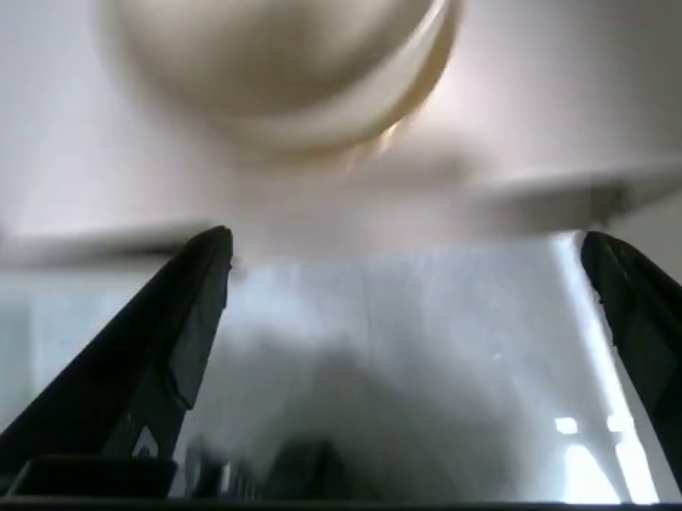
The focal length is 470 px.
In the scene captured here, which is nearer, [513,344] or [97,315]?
[513,344]

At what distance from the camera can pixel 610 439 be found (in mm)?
551

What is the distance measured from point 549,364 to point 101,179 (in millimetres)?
540

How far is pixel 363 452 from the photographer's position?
2.107ft

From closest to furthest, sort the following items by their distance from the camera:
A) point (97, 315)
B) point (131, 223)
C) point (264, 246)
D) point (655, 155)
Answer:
1. point (655, 155)
2. point (131, 223)
3. point (264, 246)
4. point (97, 315)

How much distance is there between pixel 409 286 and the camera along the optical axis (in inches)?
25.09

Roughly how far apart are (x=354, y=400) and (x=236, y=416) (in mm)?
183

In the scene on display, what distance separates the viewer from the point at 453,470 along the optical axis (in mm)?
607

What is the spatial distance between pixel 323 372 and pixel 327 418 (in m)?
0.06

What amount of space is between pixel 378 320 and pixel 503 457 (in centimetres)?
24.3

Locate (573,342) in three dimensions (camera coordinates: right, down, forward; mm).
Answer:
(297, 112, 571)

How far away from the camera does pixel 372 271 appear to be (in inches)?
25.72

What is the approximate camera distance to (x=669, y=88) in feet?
0.60

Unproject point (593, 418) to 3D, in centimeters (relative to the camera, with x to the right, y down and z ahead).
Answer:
(31.8, 20.6, 55.9)

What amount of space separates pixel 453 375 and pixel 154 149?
487 mm

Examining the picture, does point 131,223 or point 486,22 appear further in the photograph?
point 131,223

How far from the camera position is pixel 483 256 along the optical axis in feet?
2.01

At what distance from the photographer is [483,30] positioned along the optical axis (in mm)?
206

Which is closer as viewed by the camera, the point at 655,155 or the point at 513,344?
the point at 655,155

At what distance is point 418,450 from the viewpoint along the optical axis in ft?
2.04

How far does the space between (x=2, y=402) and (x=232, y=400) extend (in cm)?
35.3

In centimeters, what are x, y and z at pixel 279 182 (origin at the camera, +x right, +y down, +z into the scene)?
(-3.2, -3.8, 24.3)

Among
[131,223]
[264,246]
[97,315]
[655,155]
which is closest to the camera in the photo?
[655,155]
